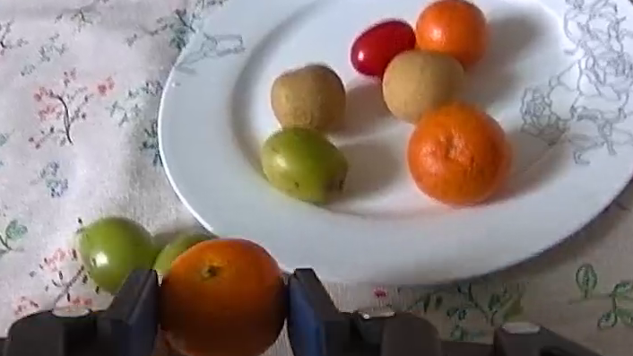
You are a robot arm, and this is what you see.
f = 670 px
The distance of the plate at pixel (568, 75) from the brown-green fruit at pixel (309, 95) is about 104 mm.
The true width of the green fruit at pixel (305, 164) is 31 mm.
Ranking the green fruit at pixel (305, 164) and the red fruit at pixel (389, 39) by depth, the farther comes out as the red fruit.
